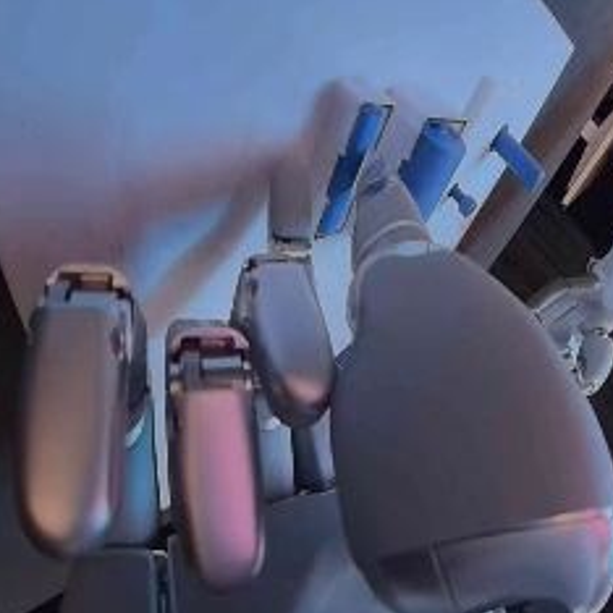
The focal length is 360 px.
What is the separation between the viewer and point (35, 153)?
0.225 feet

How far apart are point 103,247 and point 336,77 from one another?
0.294ft

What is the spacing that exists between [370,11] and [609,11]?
14.17 inches

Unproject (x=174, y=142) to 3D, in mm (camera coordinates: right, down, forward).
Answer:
(-38, -37, 94)

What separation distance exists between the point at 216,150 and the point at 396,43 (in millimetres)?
76

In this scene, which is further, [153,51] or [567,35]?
[567,35]

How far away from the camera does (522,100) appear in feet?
0.729

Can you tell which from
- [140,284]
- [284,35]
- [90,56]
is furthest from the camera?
[140,284]

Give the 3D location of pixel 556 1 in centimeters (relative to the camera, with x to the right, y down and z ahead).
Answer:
(16.3, -16.4, 16.2)

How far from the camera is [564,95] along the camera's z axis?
11.79 inches

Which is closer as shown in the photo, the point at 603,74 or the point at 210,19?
the point at 210,19

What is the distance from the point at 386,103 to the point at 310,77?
0.098 feet

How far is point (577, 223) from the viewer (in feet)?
5.795

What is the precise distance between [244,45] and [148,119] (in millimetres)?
31

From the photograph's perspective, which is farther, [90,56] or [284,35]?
[284,35]

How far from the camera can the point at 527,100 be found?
0.750 ft

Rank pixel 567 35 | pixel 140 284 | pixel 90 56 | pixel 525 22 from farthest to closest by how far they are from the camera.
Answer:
pixel 567 35 → pixel 525 22 → pixel 140 284 → pixel 90 56

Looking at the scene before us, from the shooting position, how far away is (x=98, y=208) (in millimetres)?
90

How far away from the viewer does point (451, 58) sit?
0.141 metres

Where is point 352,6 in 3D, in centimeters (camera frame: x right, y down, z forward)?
(1.3, -7.7, 9.6)

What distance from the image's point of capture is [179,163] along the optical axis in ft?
0.326

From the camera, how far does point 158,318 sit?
0.452 feet

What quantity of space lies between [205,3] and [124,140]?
35 mm
